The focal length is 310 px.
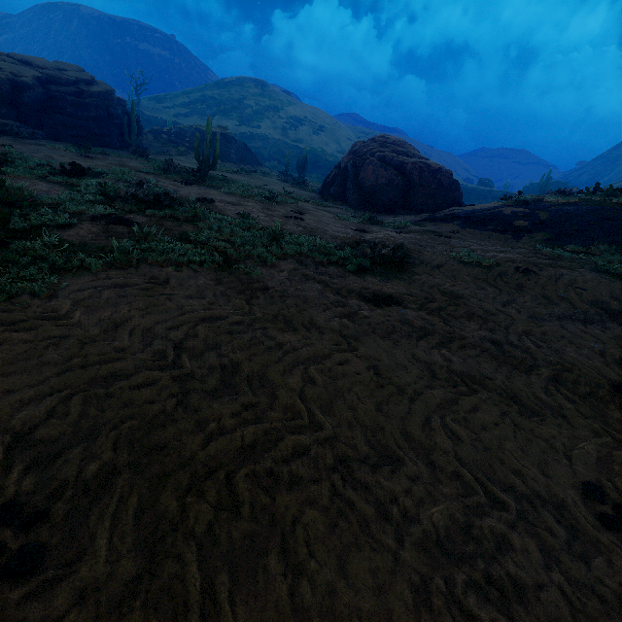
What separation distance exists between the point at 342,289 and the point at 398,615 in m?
4.58

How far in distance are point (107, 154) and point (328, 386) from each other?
22.6m

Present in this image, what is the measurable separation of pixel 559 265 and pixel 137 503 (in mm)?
9934

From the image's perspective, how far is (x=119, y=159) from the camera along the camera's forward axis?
17266 millimetres

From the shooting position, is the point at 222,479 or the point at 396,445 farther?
the point at 396,445

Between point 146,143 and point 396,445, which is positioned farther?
point 146,143

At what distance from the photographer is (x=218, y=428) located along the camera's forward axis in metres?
2.36

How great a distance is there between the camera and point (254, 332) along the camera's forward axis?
369 centimetres

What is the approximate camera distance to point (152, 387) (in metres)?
2.59

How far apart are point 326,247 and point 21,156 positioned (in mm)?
12357

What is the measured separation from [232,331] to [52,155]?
51.2 feet

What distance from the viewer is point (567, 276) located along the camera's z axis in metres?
7.24

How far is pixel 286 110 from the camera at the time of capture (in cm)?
7144

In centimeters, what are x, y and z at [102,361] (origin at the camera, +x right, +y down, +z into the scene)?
(-186, 45, 278)

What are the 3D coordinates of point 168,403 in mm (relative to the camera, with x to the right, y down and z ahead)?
(-1117, 728, 2439)

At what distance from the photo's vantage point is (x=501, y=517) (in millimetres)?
2135

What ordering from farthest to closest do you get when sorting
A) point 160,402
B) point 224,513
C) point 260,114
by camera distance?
point 260,114 → point 160,402 → point 224,513

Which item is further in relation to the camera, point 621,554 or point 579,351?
point 579,351

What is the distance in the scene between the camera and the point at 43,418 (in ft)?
7.03

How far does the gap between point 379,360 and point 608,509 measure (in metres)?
2.17

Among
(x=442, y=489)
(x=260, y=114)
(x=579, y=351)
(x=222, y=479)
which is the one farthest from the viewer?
(x=260, y=114)

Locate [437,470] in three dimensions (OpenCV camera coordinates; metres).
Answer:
(0.98, 1.24, 2.41)

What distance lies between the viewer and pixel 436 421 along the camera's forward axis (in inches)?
114
